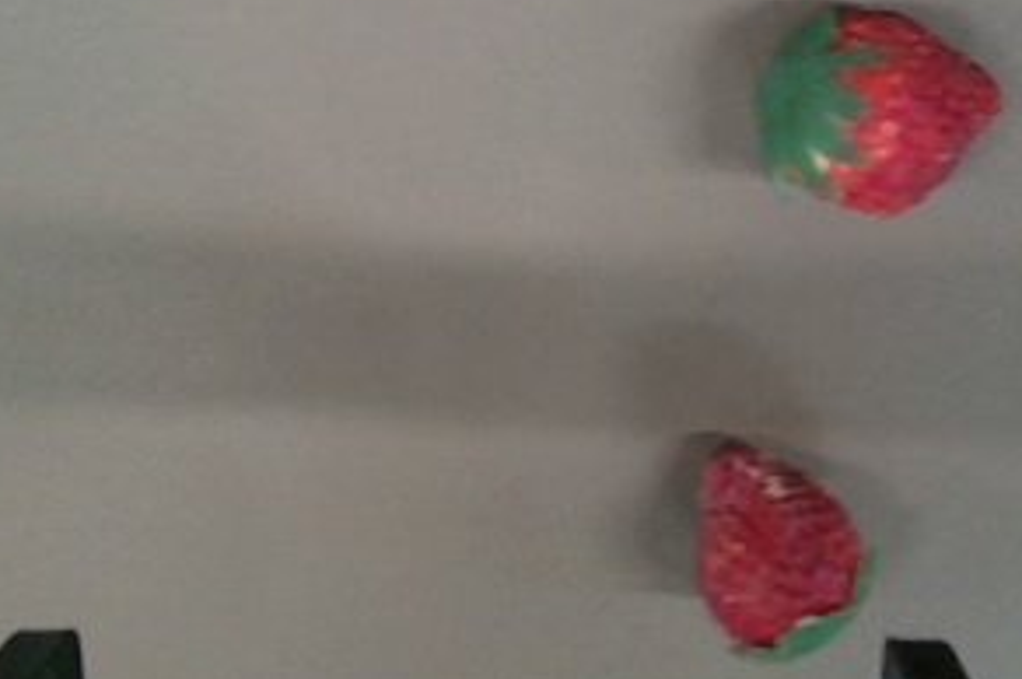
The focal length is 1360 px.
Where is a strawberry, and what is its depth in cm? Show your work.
Position in the image: (869, 106)
Opposite edges: (781, 54), (950, 173)
Apparent size = sqrt((950 - 781)^2 + (173 - 54)^2) = 207 px
Real size: about 3.0 cm
Depth = focal length * real size / apparent size = 1360 * 3.0 / 207 = 19.7 cm
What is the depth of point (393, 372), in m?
0.239
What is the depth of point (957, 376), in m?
0.242
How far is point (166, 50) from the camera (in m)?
0.213
